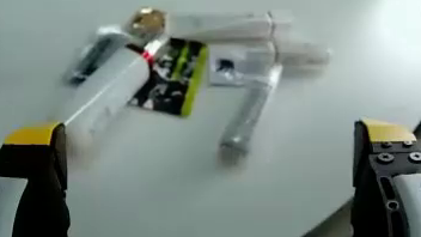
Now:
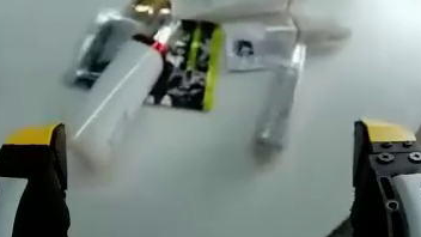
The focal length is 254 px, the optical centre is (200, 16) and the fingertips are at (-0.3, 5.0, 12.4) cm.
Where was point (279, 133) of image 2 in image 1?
[247, 139]
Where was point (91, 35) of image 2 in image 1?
[90, 44]
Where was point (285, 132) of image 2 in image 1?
[251, 139]
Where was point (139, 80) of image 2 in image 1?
[125, 84]
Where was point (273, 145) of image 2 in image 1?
[240, 149]
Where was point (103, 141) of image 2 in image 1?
[85, 131]
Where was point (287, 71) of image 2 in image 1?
[262, 87]
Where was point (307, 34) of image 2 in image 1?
[285, 56]
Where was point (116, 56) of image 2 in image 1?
[106, 62]
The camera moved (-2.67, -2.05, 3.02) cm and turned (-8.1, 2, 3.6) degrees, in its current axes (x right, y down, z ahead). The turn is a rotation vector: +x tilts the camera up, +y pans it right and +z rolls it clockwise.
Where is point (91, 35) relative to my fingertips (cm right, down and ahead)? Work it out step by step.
Match in image 1: (90, 44)
Lens distortion: too large to triangulate
Estimated depth ≈ 29.2 cm
Right of the camera ≈ -13.5 cm
Down from the camera ≈ 2.3 cm
From the fingertips = (right, down, depth) − fingertips = (-13.5, 2.3, 29.2) − (-0.3, 5.0, 12.4) = (-13.2, -2.7, 16.8) cm
Between the fingers? no
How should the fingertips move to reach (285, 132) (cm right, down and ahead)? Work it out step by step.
Match in image 1: (251, 139)
Lens distortion: too large to triangulate
Estimated depth ≈ 18.5 cm
Right of the camera ≈ 6.9 cm
Down from the camera ≈ 9.4 cm
From the fingertips = (right, down, depth) − fingertips = (6.9, 9.4, 18.5) − (-0.3, 5.0, 12.4) = (7.2, 4.4, 6.1) cm
Between the fingers? no
